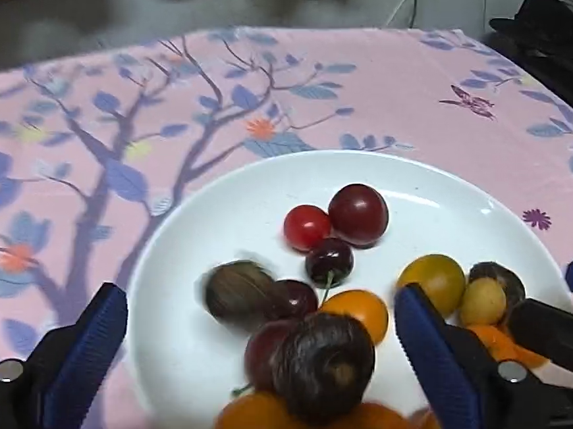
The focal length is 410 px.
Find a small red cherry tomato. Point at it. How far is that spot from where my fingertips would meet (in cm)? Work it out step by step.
Where the fingertips would meet: at (259, 290), depth ≈ 13.1 cm
Small red cherry tomato: at (307, 227), depth ≈ 24.2 cm
Forward = object depth − fingertip depth = 24.2 − 13.1 = 11.1 cm
Right of the fingertips ≈ 2.9 cm
Down from the fingertips ≈ -0.9 cm
Straight-line distance = √(forward² + right² + down²) = √(11.1² + 2.9² + (-0.9)²) = 11.5 cm
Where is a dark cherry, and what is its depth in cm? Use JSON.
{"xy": [330, 262], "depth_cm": 22.4}
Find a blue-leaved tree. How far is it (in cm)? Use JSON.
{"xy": [16, 120], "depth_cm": 37.0}
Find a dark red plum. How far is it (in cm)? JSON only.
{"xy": [358, 214], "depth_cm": 24.3}
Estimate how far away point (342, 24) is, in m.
1.03
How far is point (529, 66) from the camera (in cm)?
97.9
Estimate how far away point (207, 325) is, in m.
0.21
